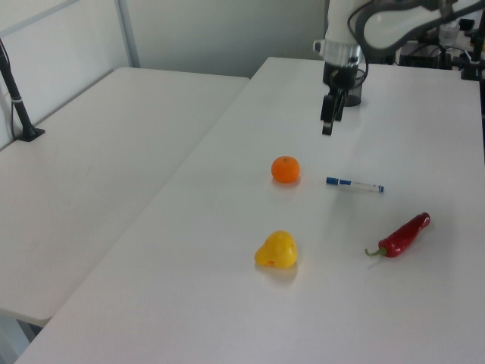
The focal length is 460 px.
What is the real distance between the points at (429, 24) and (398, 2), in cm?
6.9
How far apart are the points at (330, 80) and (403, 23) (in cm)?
22.6
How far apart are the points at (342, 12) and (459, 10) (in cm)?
22.5
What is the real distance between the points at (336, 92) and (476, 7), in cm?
32.2
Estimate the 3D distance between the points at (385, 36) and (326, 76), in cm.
20.5
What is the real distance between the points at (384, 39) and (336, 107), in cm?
23.9
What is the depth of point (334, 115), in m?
1.054
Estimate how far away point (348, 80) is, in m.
1.023
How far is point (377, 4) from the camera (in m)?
0.846
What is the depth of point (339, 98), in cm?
105.6
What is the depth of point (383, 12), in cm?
83.8
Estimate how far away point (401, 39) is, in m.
0.850
